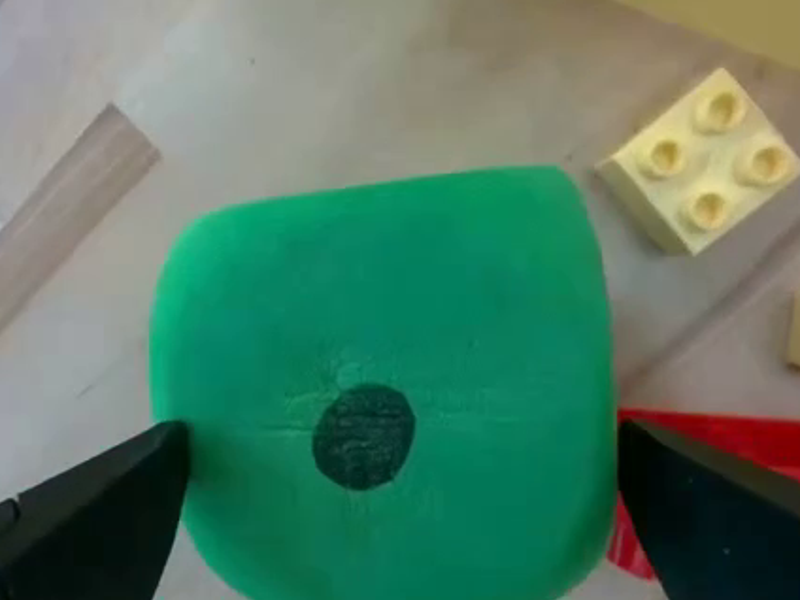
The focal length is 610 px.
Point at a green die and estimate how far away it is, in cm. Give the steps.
Pixel: (383, 400)
Edges: (190, 434), (611, 379)
Size in the image = √((611 - 190)² + (434 - 379)²) = 425 px
Physical size ≈ 7.1 cm
Distance from the camera = focal length · physical size / size in the image = 610 · 7.1 / 425 = 10.2 cm
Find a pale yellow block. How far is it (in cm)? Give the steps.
Pixel: (700, 161)
Edges: (658, 117), (742, 219)
Size in the image = √((742 - 658)² + (219 - 117)²) = 132 px
Physical size ≈ 3.2 cm
Distance from the camera = focal length · physical size / size in the image = 610 · 3.2 / 132 = 14.8 cm
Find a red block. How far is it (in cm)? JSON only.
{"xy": [770, 444], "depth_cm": 15.3}
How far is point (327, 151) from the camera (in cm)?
17.6
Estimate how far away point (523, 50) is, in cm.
16.5
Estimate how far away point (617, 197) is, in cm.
16.7
